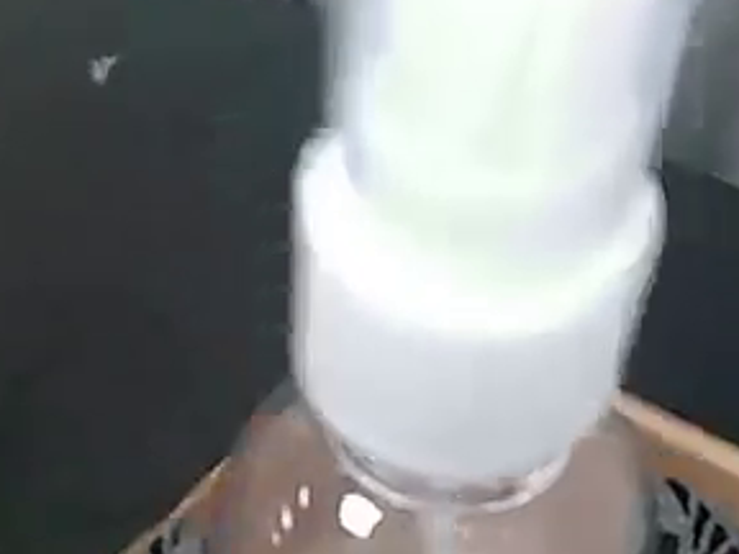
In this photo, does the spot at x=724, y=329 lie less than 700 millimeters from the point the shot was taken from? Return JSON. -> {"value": true}
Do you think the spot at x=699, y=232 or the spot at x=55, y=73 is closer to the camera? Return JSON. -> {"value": "spot at x=699, y=232"}
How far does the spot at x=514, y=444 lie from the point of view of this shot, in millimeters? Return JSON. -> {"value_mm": 89}
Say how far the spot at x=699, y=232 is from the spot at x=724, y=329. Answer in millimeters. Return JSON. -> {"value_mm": 39}
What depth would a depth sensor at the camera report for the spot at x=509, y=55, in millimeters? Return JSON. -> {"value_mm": 67}
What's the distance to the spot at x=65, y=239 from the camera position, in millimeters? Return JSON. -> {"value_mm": 330}
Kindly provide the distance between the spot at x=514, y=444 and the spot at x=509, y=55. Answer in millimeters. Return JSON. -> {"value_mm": 34}
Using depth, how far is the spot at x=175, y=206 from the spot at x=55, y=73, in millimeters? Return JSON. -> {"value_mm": 77}
